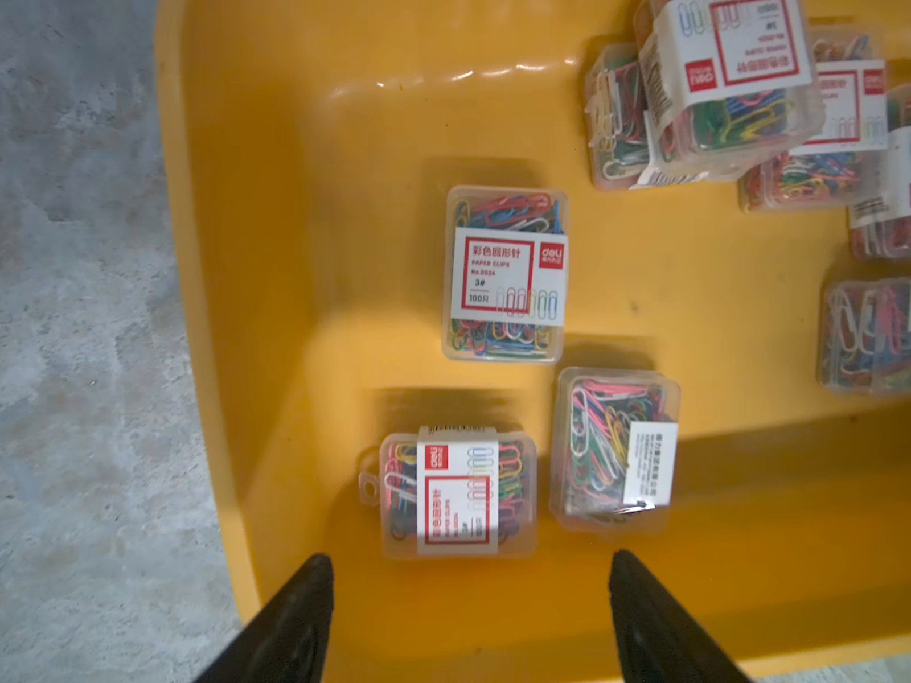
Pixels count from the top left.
### With respect to the gripper, is the yellow plastic tray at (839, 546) located on the left or on the right?
Right.

